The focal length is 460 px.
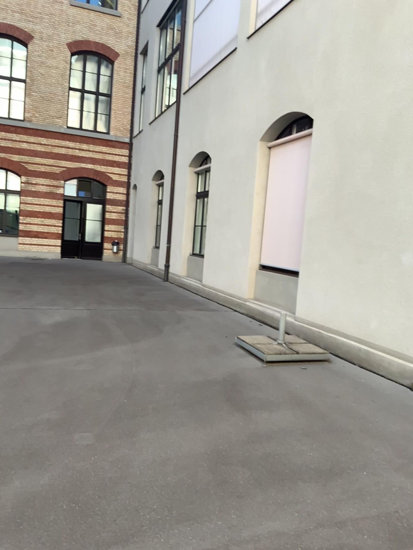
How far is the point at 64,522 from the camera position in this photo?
7.31ft

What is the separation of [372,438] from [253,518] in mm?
1430

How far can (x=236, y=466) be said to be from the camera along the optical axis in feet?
9.35

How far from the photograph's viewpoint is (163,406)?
3.76 meters

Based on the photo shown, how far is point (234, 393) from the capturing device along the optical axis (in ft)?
13.7

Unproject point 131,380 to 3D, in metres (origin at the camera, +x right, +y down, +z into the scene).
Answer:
(-0.71, 1.00, 4.33)

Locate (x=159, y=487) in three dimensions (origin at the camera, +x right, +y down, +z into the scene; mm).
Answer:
(-267, 1188, 2557)

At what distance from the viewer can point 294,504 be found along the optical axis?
97.5 inches

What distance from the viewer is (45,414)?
11.4 ft

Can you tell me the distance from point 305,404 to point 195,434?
3.93 ft

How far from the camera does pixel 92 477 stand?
2627mm

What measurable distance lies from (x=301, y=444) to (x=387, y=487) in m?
0.64

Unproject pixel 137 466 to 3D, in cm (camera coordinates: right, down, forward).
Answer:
(-42, 116, 277)

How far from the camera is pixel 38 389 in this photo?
3.97 m

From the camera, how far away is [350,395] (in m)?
4.32
